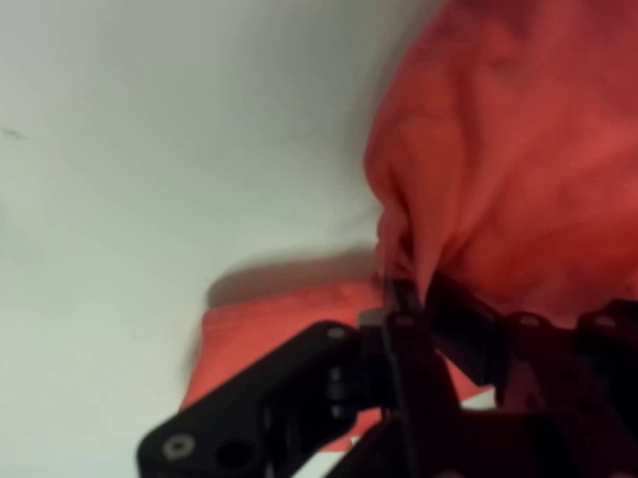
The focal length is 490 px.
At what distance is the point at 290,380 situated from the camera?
0.336 feet

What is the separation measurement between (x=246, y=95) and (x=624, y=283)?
5.53 inches

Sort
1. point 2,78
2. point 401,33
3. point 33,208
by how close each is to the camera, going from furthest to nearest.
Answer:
point 33,208, point 2,78, point 401,33

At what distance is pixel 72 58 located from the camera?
0.158m

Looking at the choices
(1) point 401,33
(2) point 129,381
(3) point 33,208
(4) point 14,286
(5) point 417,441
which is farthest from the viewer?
(2) point 129,381

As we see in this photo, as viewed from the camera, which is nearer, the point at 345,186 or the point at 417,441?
the point at 417,441

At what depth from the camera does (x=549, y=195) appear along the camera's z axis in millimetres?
156

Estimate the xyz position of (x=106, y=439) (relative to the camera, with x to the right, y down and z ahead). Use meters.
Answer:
(-0.154, 0.146, 0.355)

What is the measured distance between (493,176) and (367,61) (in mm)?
53

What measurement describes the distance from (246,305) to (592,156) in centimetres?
14.5

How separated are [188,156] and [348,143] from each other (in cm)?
5.8

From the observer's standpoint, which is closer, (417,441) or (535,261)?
(417,441)

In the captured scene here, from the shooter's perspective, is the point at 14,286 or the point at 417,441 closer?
the point at 417,441

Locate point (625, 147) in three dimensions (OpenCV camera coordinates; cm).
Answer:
(9.1, -2.7, 14.4)

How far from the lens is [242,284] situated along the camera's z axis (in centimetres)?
21.7

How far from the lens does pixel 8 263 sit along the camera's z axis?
0.234 meters

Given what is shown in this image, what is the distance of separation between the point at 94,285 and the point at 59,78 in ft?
0.351

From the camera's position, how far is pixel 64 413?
0.336 m

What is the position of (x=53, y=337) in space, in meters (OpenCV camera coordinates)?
(-0.147, 0.055, 0.272)

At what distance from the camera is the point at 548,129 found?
0.144m

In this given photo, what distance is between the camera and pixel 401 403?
89mm

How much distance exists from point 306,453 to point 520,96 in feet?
0.366

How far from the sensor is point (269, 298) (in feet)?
0.698
